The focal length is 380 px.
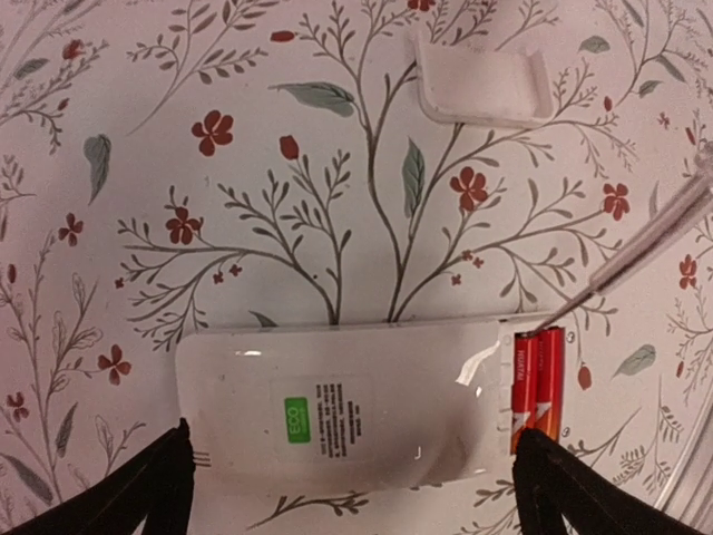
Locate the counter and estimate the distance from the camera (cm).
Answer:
(279, 145), 12.8 cm

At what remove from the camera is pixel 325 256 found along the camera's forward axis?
12.7cm

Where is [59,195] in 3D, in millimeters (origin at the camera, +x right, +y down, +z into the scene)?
(-117, -27, 119)

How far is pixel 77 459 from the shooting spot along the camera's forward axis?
0.371 feet

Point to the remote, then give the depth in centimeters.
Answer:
[345,407], 10.7 centimeters

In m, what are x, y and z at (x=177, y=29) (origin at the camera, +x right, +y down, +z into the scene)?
(-0.074, -0.097, 0.127)

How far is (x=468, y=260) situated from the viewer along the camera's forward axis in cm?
13.1

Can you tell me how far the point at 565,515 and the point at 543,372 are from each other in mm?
59

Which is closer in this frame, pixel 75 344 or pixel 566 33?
pixel 75 344

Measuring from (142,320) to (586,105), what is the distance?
204mm

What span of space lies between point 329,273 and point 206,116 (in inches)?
2.90

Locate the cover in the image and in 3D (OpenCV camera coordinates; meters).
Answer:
(480, 80), at (0.051, -0.072, 0.134)

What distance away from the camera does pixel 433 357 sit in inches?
4.37

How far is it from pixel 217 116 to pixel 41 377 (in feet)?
0.42

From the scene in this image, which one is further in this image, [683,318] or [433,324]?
[683,318]

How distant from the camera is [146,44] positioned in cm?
12.6

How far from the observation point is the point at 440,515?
0.12 m

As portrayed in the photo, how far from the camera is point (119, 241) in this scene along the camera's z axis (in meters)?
0.12

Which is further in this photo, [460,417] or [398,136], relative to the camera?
[398,136]

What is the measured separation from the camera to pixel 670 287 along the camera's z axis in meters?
0.14
